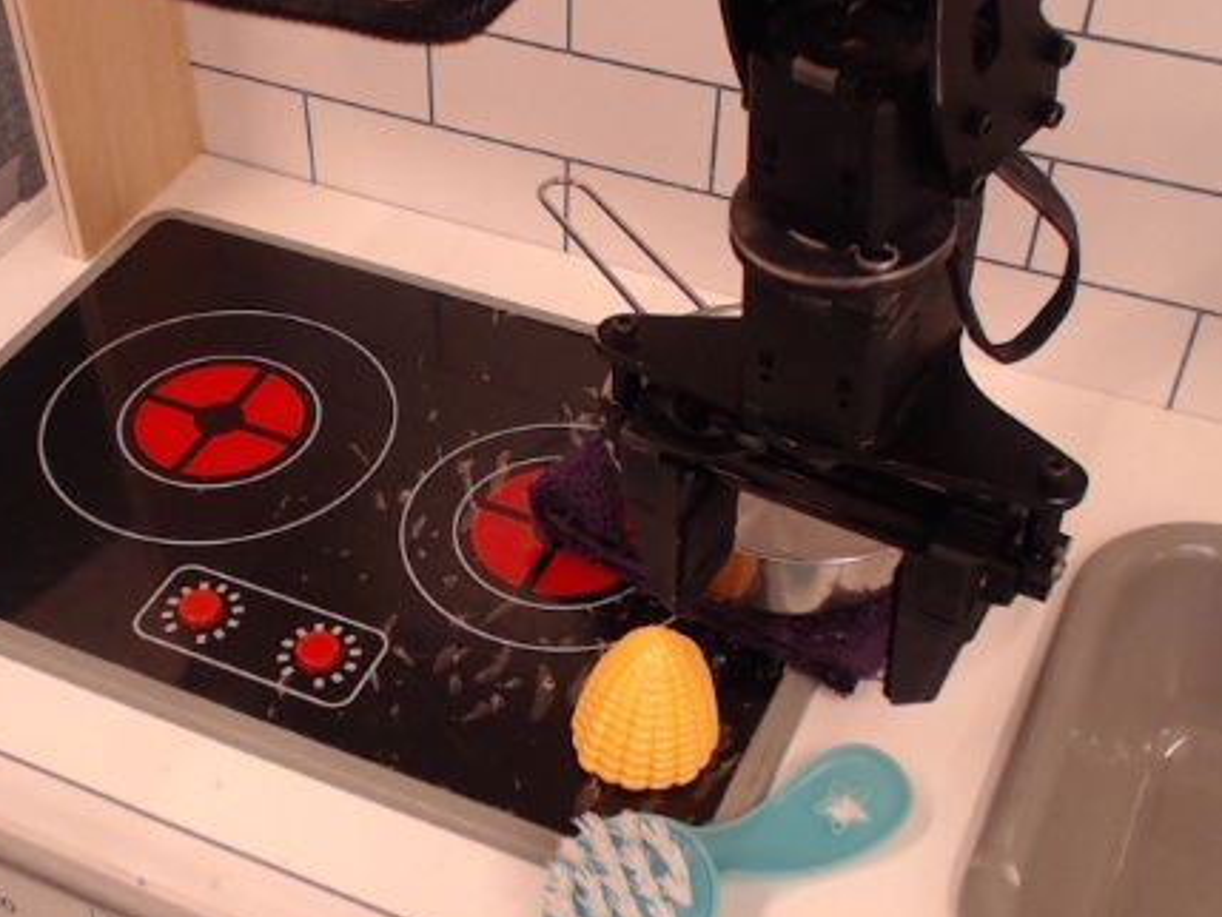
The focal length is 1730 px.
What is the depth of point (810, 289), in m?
0.296
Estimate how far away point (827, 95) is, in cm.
27.8
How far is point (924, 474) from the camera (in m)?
0.323
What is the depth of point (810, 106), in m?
0.282
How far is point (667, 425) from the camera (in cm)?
35.8
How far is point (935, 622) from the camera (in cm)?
34.0
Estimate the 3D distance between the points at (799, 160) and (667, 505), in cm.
9.3
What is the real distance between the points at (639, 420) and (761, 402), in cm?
3.5
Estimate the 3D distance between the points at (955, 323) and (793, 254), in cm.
6.1
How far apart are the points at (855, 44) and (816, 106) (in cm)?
1.2
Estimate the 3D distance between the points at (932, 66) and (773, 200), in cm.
4.4
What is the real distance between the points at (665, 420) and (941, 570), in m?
0.066
